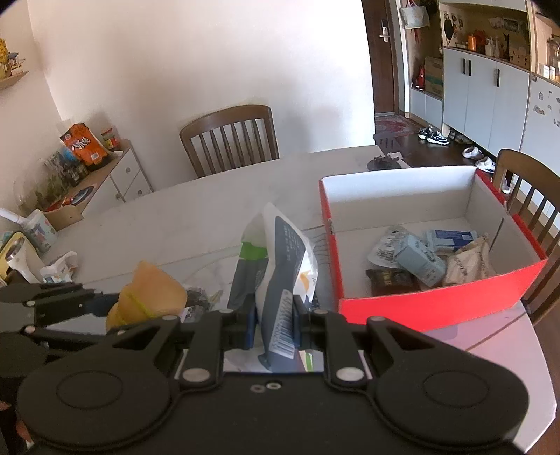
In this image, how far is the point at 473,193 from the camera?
1.144 ft

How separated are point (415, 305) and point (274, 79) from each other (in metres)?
1.182

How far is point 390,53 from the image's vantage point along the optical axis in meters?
2.219

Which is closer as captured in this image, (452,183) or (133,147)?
(452,183)

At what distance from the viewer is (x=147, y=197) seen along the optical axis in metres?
0.681

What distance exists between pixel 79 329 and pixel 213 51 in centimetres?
116.7

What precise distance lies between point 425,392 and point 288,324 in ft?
0.243

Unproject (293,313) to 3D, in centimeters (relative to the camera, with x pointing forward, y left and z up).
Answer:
(11.3, -0.8, -3.3)

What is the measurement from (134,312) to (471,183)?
48.8 centimetres

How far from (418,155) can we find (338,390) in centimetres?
244.2

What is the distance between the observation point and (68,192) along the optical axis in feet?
2.960

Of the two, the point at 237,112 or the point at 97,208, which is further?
the point at 237,112

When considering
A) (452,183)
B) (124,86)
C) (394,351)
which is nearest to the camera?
(394,351)

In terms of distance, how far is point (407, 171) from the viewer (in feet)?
1.145

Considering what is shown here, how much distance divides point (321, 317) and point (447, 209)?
0.416 m

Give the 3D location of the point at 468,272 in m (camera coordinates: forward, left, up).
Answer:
(0.262, -0.246, -0.042)

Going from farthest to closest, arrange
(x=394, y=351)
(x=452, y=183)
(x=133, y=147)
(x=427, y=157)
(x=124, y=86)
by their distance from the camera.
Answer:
(x=427, y=157)
(x=133, y=147)
(x=124, y=86)
(x=452, y=183)
(x=394, y=351)

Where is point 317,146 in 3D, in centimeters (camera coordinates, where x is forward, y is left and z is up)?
(132.7, -23.1, 49.6)

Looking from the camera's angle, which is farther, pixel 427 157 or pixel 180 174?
pixel 427 157

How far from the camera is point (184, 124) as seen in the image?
1.155m

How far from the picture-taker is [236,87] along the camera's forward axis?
1.071 meters

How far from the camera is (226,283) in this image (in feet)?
1.334

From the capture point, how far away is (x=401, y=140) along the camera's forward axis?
7.261 feet
